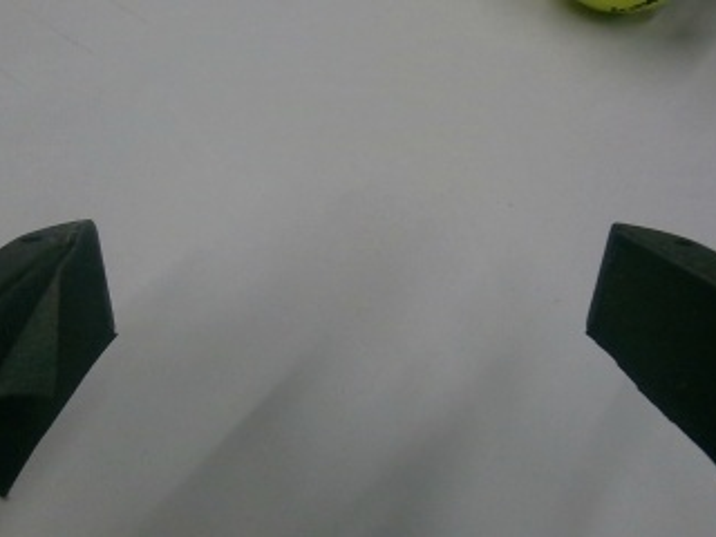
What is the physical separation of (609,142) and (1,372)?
8.15 inches

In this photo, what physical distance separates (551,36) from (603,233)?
11.3 cm

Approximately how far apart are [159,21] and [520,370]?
208 mm

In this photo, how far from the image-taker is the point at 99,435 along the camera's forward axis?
0.118 metres

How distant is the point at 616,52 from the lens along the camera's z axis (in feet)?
0.746

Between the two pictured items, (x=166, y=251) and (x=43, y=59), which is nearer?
(x=166, y=251)

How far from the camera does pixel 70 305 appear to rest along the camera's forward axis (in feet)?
0.233

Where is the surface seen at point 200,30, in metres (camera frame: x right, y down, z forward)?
(-0.071, -0.106, 0.212)

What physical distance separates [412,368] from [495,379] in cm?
2.3

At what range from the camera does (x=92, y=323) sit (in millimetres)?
76

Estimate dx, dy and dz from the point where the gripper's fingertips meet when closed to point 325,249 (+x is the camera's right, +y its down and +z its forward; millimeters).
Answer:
(-8, -2, 48)

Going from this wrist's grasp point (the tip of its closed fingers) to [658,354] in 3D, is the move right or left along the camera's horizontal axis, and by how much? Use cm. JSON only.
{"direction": "right", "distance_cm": 4.8}

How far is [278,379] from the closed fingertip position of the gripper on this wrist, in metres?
0.046

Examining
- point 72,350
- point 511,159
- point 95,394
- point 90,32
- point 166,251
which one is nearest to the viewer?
point 72,350

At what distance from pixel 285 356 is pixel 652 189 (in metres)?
0.146

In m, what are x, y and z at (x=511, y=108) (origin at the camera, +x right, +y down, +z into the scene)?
(0.062, -0.065, 0.200)

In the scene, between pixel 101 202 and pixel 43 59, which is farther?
pixel 43 59

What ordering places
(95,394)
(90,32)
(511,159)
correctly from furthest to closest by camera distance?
(90,32) → (511,159) → (95,394)

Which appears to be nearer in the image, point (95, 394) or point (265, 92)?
point (95, 394)

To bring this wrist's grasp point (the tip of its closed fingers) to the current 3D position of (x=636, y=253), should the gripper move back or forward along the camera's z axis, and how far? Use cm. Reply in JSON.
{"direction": "back", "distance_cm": 3.2}

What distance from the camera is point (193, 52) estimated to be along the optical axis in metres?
0.203

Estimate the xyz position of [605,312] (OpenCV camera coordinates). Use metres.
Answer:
(0.042, 0.007, 0.085)

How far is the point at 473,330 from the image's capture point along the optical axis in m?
0.145

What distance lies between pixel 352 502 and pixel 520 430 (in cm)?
4.8

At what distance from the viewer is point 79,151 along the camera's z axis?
0.168 meters

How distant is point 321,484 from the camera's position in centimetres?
11.8

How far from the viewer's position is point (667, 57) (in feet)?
0.749
